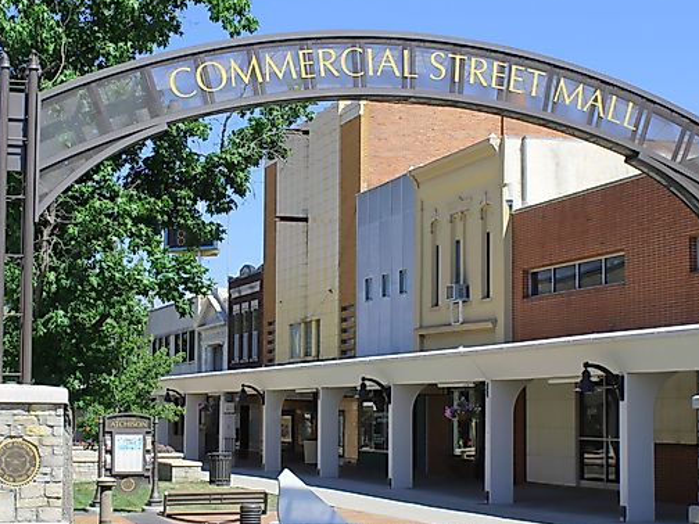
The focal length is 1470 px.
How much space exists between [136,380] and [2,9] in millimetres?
30143

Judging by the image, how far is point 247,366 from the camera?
188 feet

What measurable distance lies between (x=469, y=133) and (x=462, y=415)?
369 inches

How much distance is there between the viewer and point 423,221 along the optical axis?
129 ft

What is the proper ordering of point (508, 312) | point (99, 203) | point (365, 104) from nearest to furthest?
1. point (99, 203)
2. point (508, 312)
3. point (365, 104)

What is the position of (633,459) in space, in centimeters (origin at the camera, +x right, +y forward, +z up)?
(494, 2570, -344)

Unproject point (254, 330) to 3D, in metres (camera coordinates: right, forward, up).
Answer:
(-3.66, 56.69, -2.65)

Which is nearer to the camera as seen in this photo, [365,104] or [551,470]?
[551,470]

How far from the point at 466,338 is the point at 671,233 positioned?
9.73 meters

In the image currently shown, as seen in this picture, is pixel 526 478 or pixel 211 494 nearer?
pixel 211 494

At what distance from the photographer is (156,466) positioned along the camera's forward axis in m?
28.8

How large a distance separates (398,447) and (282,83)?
20.8 meters

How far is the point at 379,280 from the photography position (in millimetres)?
42550

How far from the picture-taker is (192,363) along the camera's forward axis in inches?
2758

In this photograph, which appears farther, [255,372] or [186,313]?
[255,372]

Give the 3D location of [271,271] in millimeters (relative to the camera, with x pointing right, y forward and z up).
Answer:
(-2877, 53968, -331)

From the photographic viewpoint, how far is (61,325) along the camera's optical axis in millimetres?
21792

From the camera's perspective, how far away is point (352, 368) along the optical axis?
37644 millimetres

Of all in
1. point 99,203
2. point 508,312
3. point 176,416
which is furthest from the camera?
point 176,416

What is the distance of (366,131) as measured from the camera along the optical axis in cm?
4487

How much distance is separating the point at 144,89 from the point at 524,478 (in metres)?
24.1

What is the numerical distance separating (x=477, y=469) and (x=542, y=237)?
972cm

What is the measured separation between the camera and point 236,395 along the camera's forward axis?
171ft
